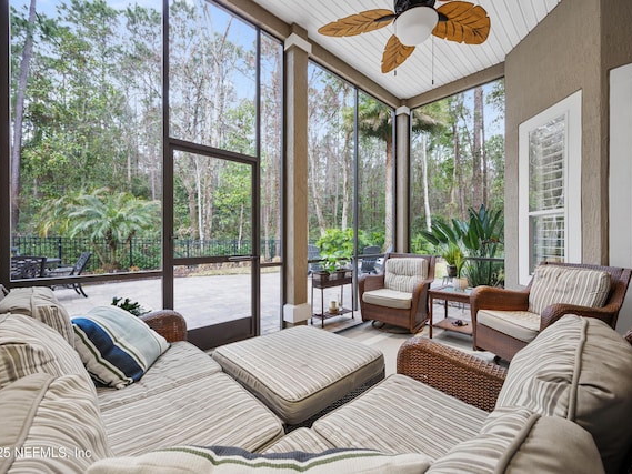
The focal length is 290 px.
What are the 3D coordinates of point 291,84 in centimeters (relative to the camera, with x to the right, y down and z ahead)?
(-27, -170, 329)

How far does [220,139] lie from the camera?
297 cm

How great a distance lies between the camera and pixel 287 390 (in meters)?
1.31

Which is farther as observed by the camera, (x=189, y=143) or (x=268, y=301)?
(x=268, y=301)

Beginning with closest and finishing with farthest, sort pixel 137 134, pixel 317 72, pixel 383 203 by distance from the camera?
1. pixel 137 134
2. pixel 317 72
3. pixel 383 203

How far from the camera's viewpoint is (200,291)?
2848 millimetres

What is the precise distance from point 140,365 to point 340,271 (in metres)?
2.46

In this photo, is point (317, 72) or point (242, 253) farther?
point (317, 72)

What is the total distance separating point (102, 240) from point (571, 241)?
4.03 m

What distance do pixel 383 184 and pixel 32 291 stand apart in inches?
167

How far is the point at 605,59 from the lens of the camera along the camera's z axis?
7.41 ft

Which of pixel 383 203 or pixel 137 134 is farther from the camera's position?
pixel 383 203

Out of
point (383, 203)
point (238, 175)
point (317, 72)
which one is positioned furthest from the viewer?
point (383, 203)

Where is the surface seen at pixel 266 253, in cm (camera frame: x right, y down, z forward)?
(-55, 19, 330)

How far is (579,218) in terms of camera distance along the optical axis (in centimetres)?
254

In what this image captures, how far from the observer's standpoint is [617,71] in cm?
221

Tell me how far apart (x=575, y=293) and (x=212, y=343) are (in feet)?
10.3

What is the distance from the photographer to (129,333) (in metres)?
1.54

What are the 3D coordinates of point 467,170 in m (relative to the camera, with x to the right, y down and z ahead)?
(2.22, -0.97, 4.21)

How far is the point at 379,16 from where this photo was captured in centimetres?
191

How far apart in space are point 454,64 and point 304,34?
2047 millimetres

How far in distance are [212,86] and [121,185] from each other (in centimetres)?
132

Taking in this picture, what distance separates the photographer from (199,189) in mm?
2830
